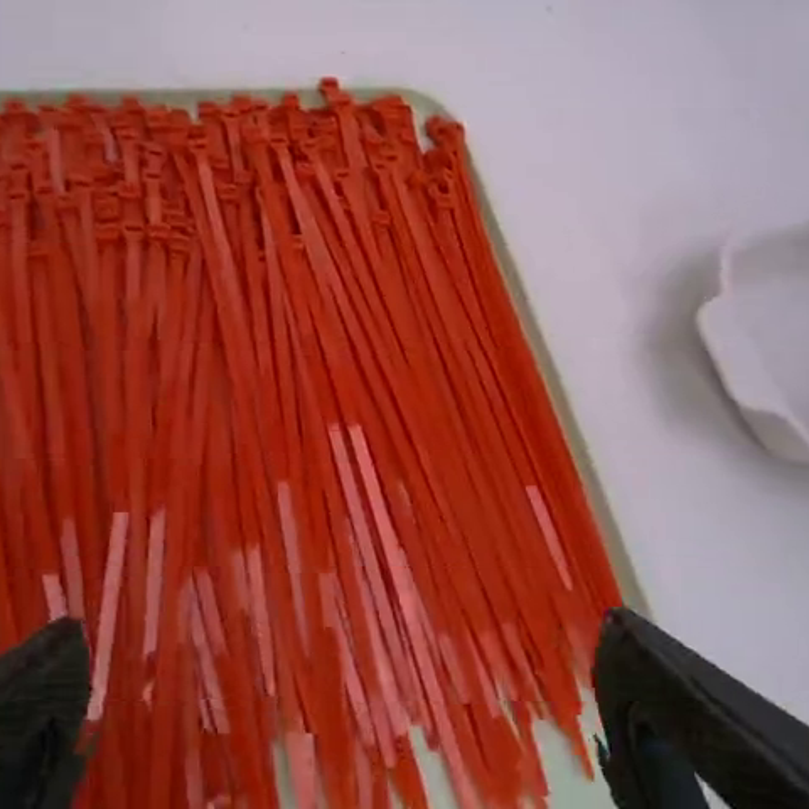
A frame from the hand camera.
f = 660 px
- depth at the white dish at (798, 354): 37 cm
- gripper advance to level with the pale green tray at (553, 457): 19 cm
- the pale green tray left/right from fingers: Right 10 cm
- the white dish left-right relation to gripper: Right
